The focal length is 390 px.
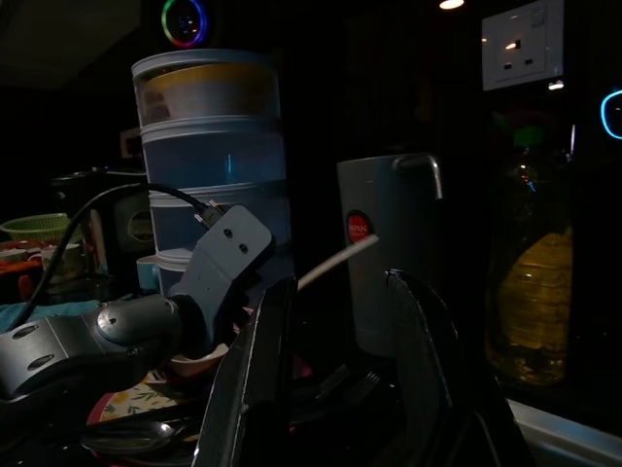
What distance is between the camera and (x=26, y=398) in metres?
0.215

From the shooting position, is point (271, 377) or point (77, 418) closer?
point (271, 377)

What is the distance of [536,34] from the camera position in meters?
0.445

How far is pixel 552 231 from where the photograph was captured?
379mm

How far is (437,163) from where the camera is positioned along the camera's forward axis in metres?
0.325

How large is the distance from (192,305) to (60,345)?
9.4 centimetres

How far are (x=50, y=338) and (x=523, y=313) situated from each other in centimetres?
41.2

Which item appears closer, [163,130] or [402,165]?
[402,165]

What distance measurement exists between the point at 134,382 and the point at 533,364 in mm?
376

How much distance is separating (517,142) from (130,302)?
1.299 ft

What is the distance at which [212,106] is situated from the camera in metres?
0.600

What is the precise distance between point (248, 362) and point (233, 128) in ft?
1.886

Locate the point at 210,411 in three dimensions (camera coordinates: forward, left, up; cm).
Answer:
(6.9, 1.8, -3.3)

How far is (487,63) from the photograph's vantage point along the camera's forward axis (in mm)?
485

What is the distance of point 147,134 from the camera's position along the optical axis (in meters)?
0.625

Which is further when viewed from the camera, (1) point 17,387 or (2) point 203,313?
(2) point 203,313

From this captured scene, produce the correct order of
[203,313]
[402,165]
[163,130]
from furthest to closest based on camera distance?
[163,130] → [402,165] → [203,313]

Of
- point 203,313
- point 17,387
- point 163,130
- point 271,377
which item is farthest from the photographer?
point 163,130

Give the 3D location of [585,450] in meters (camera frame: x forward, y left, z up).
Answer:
(0.343, -0.237, -0.195)

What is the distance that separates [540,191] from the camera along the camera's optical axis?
386 mm

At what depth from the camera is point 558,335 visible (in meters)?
0.387

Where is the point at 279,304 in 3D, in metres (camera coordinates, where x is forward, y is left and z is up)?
(0.090, 0.008, -0.018)
